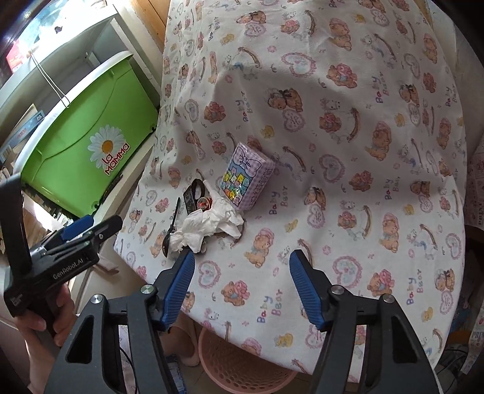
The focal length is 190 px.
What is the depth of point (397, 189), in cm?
18.0
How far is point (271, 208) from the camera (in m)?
0.239
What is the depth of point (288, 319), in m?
0.159
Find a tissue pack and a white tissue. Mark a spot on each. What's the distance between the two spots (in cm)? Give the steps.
Tissue pack: pixel (249, 170), depth: about 21.2 cm
White tissue: pixel (222, 216), depth: about 23.5 cm
Difference in the image plane: about 6.5 cm
Depth difference = 23.5 - 21.2 = 2.3 cm
Total distance = sqrt(difference in the image plane^2 + depth difference^2) = sqrt(6.5^2 + 2.3^2) = 6.9 cm
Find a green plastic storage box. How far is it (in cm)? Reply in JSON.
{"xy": [91, 152], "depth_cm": 33.4}
